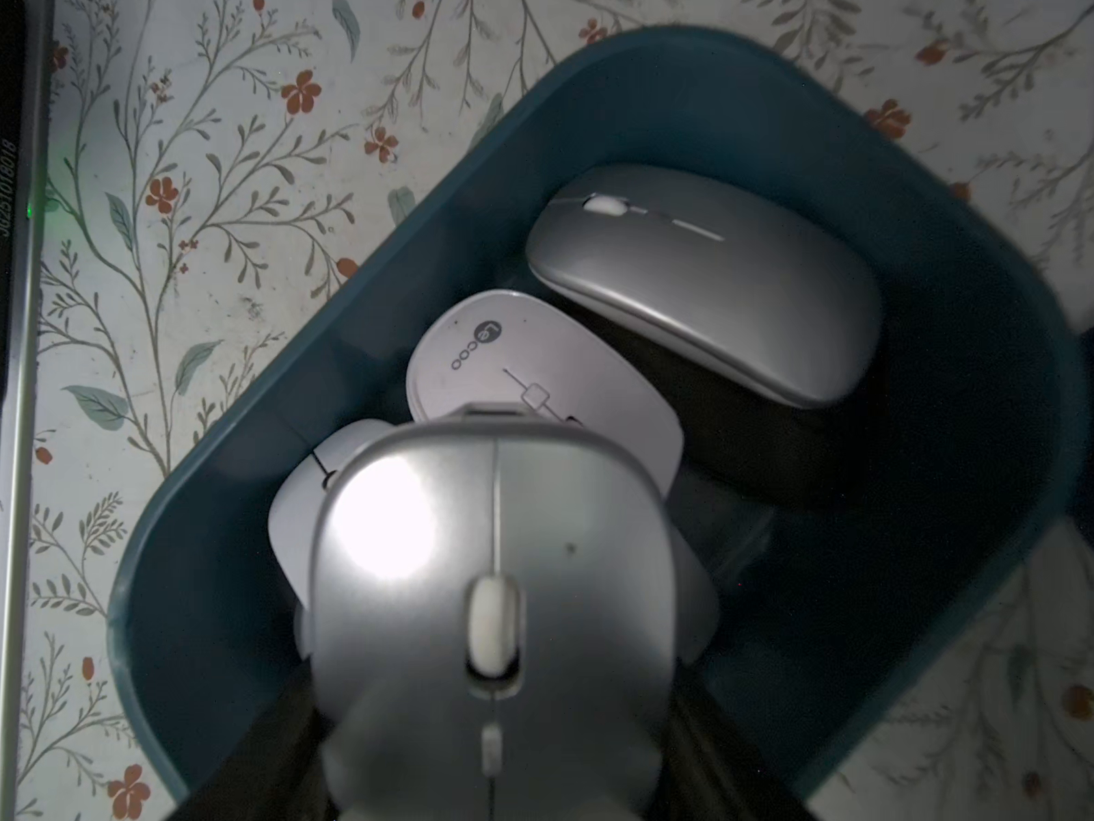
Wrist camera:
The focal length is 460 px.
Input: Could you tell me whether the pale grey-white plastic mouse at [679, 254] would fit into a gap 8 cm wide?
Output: yes
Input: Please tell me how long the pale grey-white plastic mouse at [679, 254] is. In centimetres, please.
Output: around 10.7 cm
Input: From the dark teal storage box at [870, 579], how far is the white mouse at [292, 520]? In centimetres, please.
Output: around 17.3 cm
